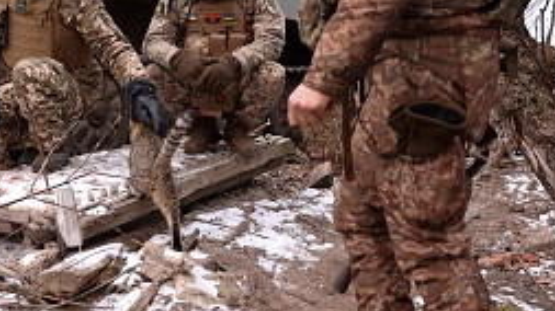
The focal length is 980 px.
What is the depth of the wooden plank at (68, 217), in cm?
448.6
